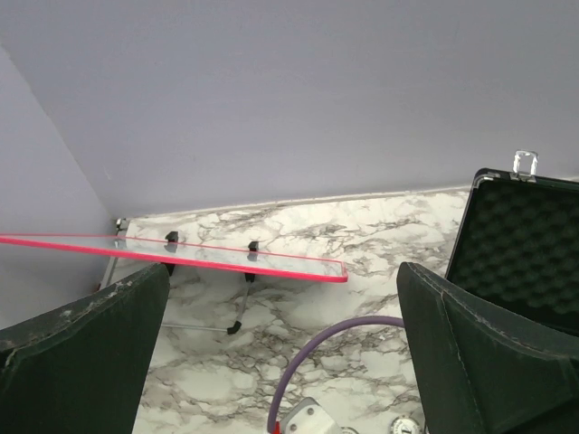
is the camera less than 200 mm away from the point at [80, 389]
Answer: yep
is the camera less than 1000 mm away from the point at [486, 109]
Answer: yep
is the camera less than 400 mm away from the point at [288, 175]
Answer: nope
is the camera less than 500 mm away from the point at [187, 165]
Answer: nope
